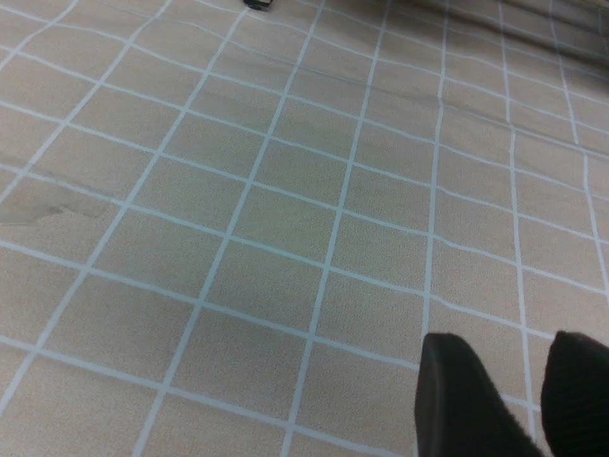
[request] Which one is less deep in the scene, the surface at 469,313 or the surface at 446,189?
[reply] The surface at 469,313
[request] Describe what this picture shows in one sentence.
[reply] A slightly wrinkled beige cloth with pale grid lines fills most of the view, with two dark gripper fingertips at the bottom right and a small part of a black object at the top edge.
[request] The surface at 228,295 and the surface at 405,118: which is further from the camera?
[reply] The surface at 405,118
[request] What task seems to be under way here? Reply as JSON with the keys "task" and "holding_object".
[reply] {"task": "unclear", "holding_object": false}
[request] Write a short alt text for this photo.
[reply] Dark gripper fingers over a beige cloth with a pale grid pattern.
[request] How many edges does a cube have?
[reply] 12 edges
